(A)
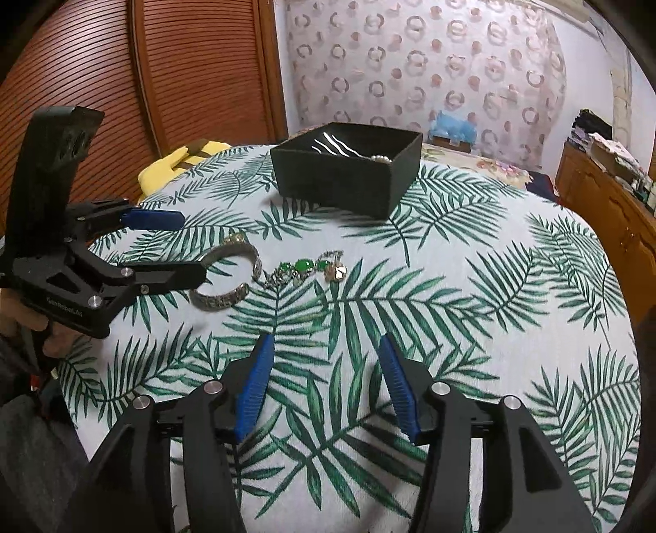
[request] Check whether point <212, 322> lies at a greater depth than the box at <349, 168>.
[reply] No
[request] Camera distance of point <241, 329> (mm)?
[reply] About 155mm
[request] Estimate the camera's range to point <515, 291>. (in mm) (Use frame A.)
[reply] About 154mm
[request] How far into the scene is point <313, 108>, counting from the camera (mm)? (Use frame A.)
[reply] About 1928mm
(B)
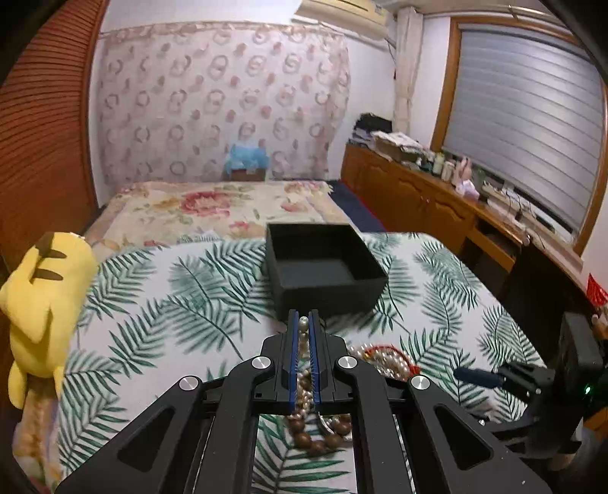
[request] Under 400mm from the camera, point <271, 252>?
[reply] Yes
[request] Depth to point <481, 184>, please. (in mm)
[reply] About 1263mm
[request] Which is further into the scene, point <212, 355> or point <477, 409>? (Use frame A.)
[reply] Point <212, 355>
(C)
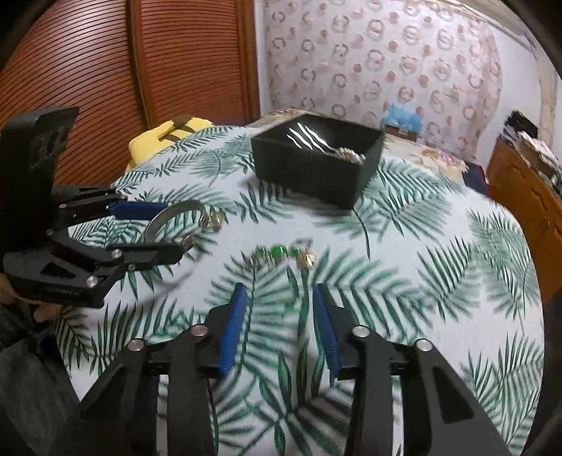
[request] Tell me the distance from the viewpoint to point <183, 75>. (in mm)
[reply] About 743mm
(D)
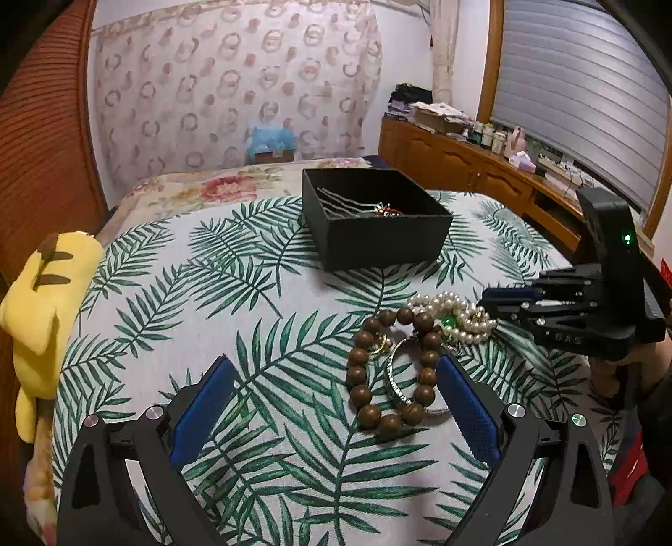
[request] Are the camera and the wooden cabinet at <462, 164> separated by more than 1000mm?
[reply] Yes
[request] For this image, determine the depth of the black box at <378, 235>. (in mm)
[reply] About 220mm
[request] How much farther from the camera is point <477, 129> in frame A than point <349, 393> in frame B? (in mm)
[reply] 1404mm
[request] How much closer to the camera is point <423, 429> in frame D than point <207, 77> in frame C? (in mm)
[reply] 733mm
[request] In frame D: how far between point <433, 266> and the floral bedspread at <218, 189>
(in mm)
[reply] About 1085mm
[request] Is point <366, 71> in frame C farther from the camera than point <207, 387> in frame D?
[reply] Yes
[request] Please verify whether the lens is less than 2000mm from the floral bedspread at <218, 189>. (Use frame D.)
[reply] Yes
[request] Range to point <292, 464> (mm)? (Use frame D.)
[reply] About 119mm
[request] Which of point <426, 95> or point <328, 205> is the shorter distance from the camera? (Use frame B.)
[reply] Point <328, 205>
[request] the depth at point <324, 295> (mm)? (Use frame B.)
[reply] About 245mm
